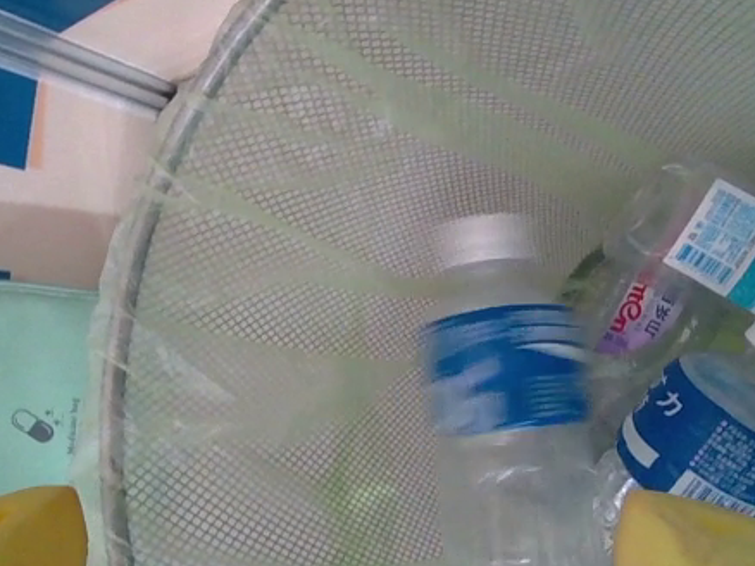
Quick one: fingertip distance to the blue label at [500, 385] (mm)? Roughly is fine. 181
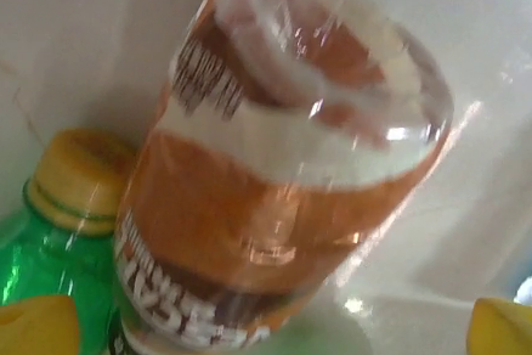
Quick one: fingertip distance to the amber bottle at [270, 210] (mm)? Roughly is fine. 26
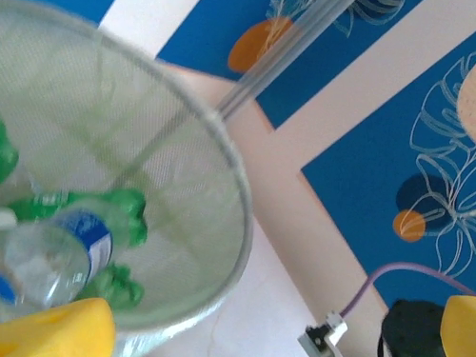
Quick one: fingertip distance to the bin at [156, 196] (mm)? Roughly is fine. 319
